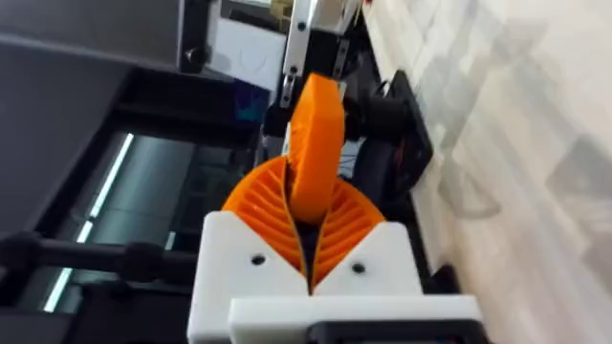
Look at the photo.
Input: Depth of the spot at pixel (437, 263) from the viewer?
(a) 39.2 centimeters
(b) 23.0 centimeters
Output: a
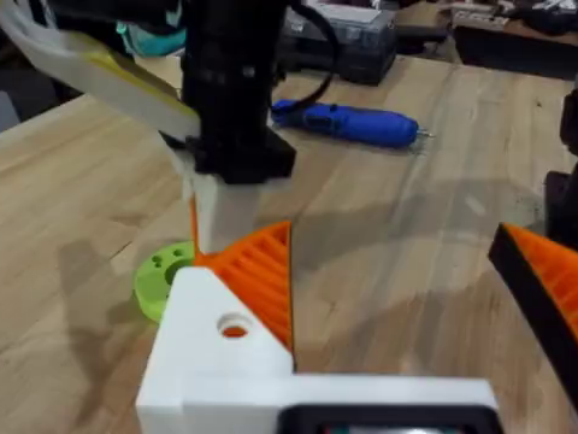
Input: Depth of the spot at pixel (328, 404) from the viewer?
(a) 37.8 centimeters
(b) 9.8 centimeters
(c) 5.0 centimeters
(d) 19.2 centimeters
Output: b
